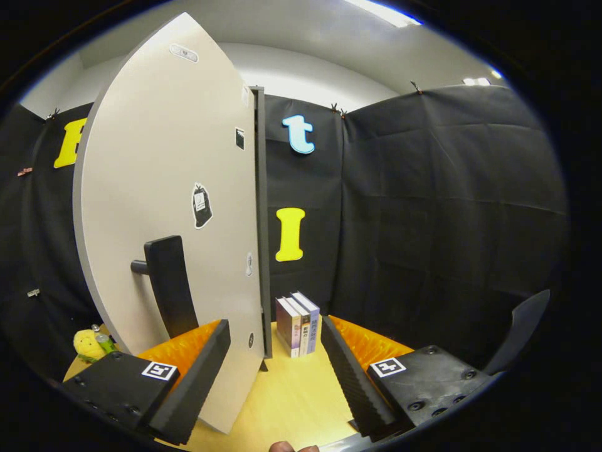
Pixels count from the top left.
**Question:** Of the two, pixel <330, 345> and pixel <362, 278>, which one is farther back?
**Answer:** Pixel <362, 278>

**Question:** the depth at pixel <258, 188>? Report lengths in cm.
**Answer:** 39.7 cm

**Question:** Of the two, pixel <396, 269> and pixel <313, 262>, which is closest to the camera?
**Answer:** Pixel <396, 269>

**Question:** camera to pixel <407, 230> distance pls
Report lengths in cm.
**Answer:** 86.2 cm

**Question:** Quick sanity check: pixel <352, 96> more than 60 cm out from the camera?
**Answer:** Yes

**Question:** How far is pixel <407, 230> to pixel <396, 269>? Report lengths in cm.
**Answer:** 21.9 cm

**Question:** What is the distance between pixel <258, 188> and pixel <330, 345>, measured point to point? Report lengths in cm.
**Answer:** 35.0 cm

